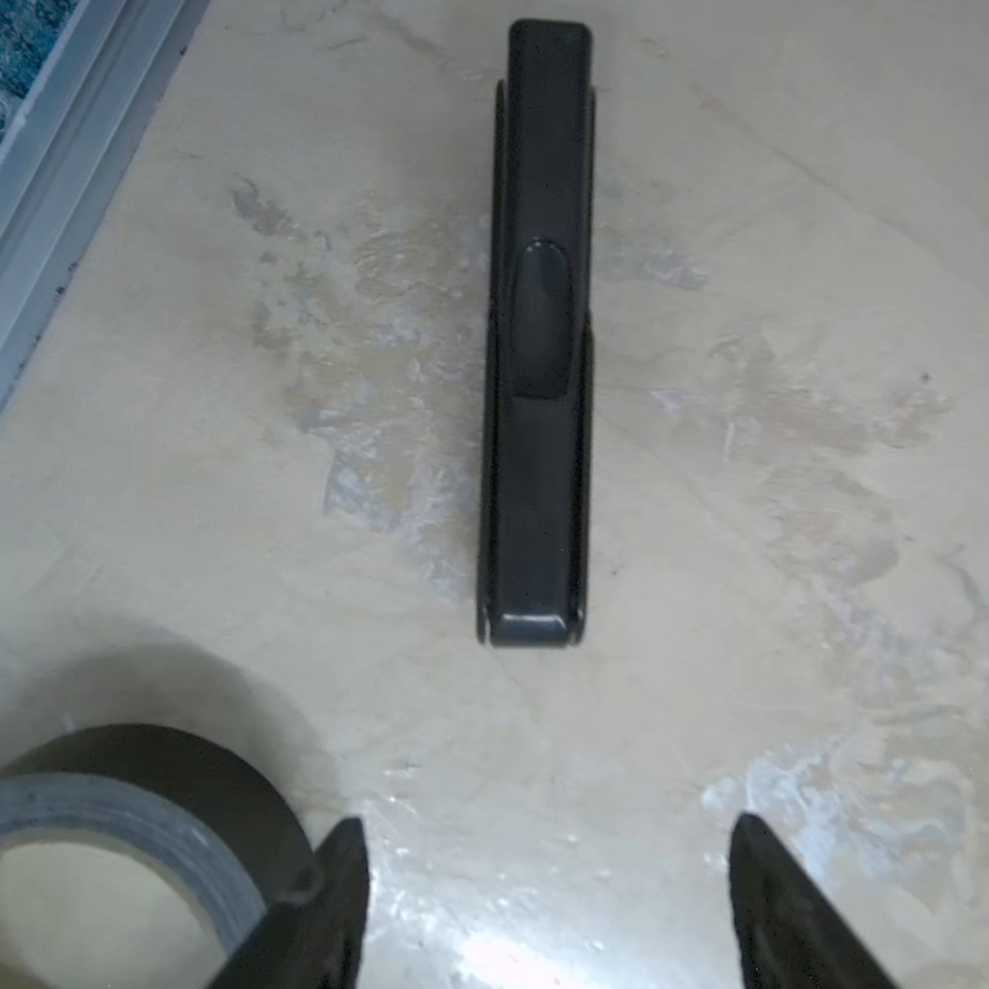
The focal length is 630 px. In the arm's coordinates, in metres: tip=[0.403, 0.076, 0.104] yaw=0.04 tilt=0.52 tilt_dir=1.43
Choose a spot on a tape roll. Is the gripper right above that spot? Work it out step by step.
Tape roll: at (42, 901)
Going straight down, the gripper lands at: (534, 688)
Gap right in the image ≈ -0.132 m
Gap up in the image ≈ -0.050 m
Image right, in the arm's axes = (cos(yaw), sin(yaw)) = (cos(0.04), sin(0.04)) = (0.999, 0.040)
Image up, in the arm's axes = (-sin(yaw), cos(yaw)) = (-0.040, 0.999)
Move = gap right × image right + gap up × image up = -0.132 × (0.999, 0.040) + (-0.050) × (-0.040, 0.999) = (-0.130, -0.055) m
New position = tip + move = (0.403, 0.076) + (-0.130, -0.055) = (0.273, 0.021) m
Length of the move = √((-0.130)² + (-0.055)²) = 0.141 m
Lined up (within 0.02 m)? 0.141 ≥ 0.02, so no
